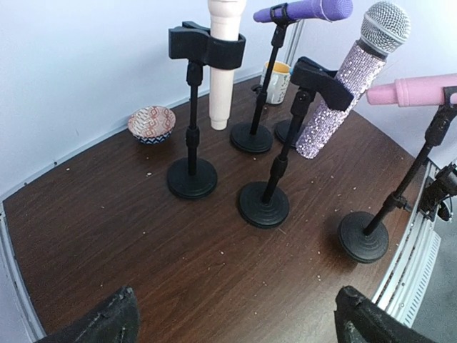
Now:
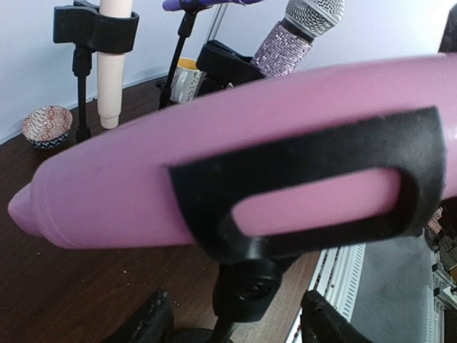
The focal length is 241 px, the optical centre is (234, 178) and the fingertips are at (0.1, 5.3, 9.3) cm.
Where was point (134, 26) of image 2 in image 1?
[242, 47]
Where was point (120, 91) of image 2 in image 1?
[229, 99]
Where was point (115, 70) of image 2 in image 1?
[226, 82]
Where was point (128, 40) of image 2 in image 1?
[238, 58]
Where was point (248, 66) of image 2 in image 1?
[334, 81]
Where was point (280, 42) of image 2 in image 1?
[358, 61]
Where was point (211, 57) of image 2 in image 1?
[303, 74]
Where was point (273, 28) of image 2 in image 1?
[352, 48]
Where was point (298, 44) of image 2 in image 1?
[374, 62]
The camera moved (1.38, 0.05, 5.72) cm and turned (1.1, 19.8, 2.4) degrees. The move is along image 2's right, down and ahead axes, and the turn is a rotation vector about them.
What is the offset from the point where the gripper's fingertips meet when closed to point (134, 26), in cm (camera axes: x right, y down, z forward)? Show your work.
Same point in image 1: (242, 47)
Lens distortion: too large to triangulate
Estimated depth ≈ 19.3 cm
Right of the camera ≈ -10.0 cm
Down from the camera ≈ -15.1 cm
Offset = (right, down, depth) - fingertips = (-10.0, -15.1, 19.3) - (0.1, 5.3, 9.3) = (-10.1, -20.4, 10.0) cm
Is that point where the fingertips would close? no
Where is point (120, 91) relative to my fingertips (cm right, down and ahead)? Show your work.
Same point in image 1: (229, 99)
Lens distortion: too large to triangulate
Estimated depth ≈ 25.4 cm
Right of the camera ≈ -13.8 cm
Down from the camera ≈ -10.5 cm
Offset = (right, down, depth) - fingertips = (-13.8, -10.5, 25.4) - (0.1, 5.3, 9.3) = (-13.9, -15.8, 16.1) cm
Is that point where the fingertips would close? no
